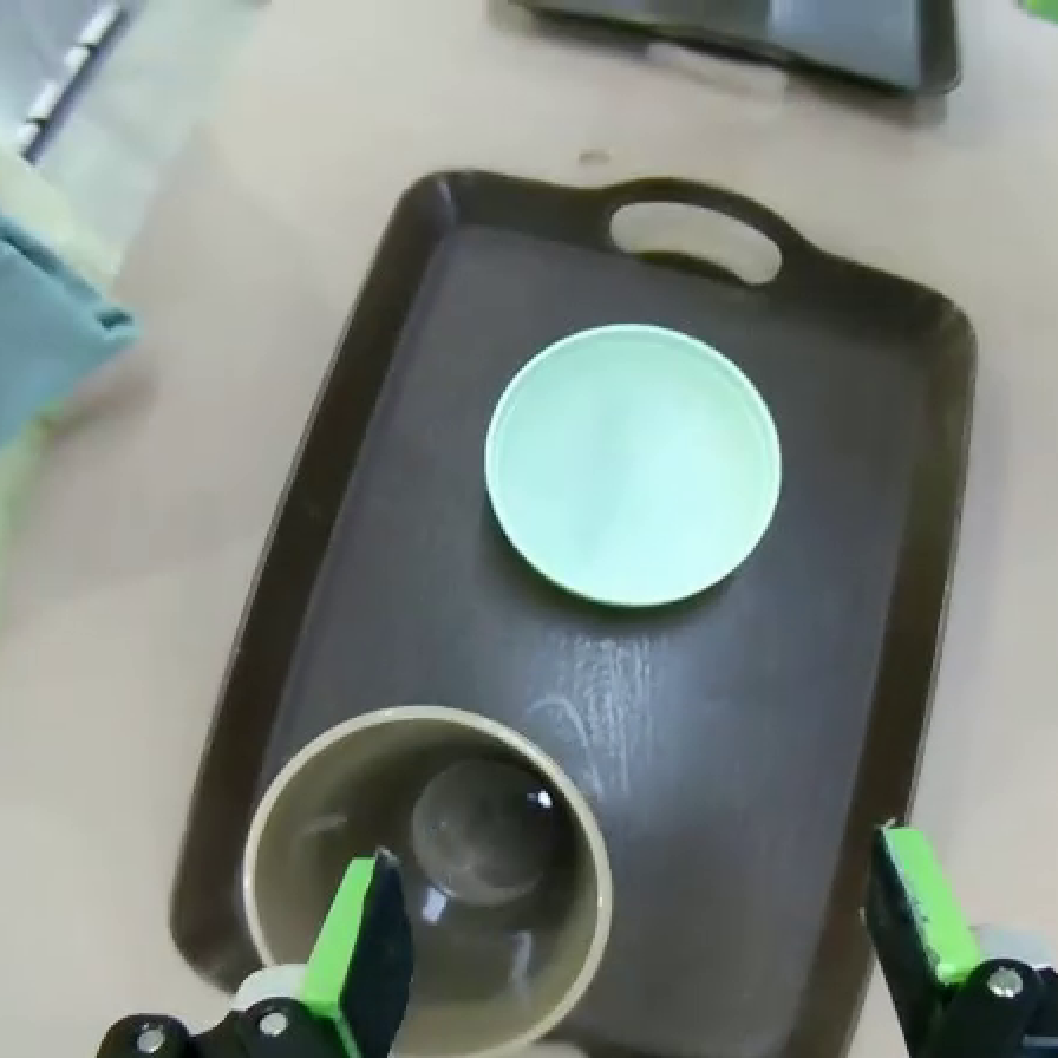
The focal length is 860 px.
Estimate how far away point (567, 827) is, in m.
0.336
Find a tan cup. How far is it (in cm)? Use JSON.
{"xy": [490, 827], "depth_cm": 33.8}
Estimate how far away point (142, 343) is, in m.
0.384
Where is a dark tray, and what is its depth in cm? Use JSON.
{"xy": [735, 726], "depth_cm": 35.7}
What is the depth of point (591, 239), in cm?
40.0
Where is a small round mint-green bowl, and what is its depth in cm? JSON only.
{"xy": [631, 438], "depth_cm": 33.5}
